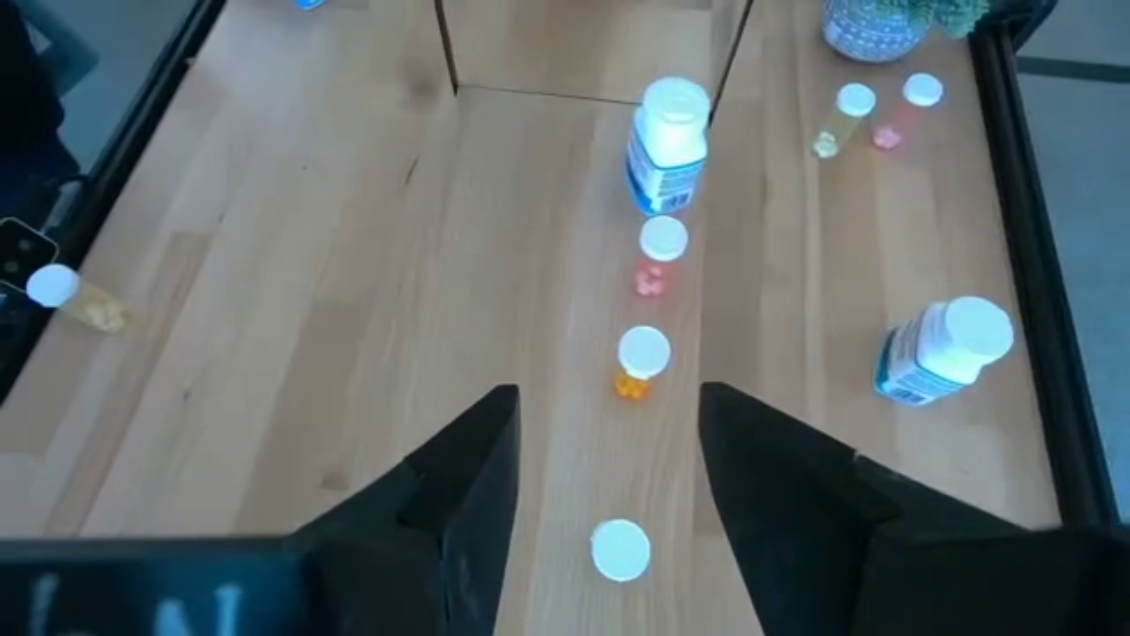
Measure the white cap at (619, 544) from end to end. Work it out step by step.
Physical size ~ 2.7 cm
Edge pixels: (613, 519), (628, 579)
Size in pixels = sqrt((628 - 613)**2 + (579 - 519)**2) = 62 px
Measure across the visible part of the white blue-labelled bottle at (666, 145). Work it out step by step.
Physical size ~ 5.0 cm
Edge pixels: (629, 144), (707, 148)
Size in pixels = sqrt((707 - 629)**2 + (148 - 144)**2) = 78 px
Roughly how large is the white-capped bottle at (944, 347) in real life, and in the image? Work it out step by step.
Physical size ~ 9.1 cm
Edge pixels: (879, 393), (1001, 309)
Size in pixels = sqrt((1001 - 879)**2 + (393 - 309)**2) = 148 px
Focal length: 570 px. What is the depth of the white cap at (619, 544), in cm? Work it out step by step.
Distance = focal length * physical size / size in pixels = 570 * 2.7 / 62 = 24.8 cm
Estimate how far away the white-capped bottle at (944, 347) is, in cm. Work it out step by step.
Distance = focal length * physical size / size in pixels = 570 * 9.1 / 148 = 35.0 cm
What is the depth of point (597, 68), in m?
0.52
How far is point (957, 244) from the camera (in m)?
0.45
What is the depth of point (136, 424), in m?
0.39
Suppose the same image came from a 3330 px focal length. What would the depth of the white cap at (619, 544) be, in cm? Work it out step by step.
Distance = focal length * physical size / size in pixels = 3330 * 2.7 / 62 = 145.0 cm
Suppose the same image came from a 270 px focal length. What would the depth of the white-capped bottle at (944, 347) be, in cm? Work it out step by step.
Distance = focal length * physical size / size in pixels = 270 * 9.1 / 148 = 16.6 cm
